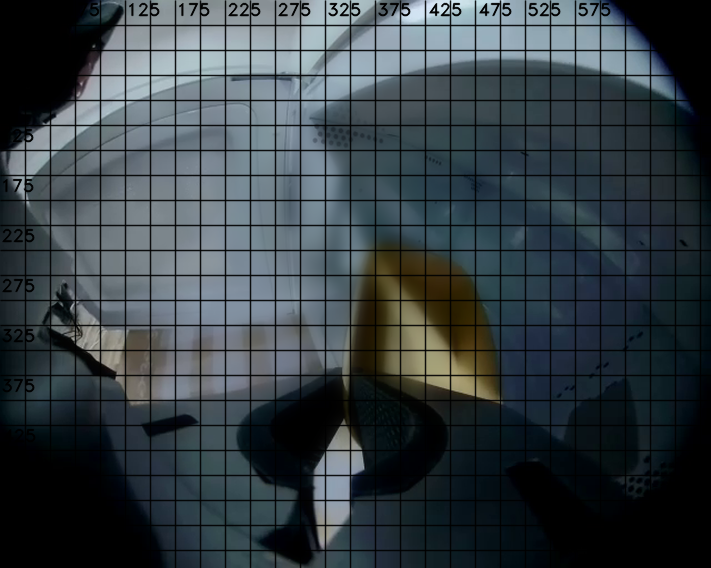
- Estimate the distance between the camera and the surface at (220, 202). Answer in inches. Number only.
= 4.2
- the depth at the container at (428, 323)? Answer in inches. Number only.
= 6.5
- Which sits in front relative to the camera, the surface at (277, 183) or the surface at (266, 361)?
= surface at (277, 183)
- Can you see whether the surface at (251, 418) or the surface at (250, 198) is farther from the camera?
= surface at (250, 198)
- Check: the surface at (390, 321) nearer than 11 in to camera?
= Yes.
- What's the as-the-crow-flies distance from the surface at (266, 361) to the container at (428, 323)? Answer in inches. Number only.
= 7.7
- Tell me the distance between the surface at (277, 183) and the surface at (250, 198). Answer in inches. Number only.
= 1.0
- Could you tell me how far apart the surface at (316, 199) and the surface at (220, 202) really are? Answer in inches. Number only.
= 3.2
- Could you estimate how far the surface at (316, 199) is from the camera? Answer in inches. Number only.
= 5.4
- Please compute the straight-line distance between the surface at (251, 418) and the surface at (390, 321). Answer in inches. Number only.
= 5.2
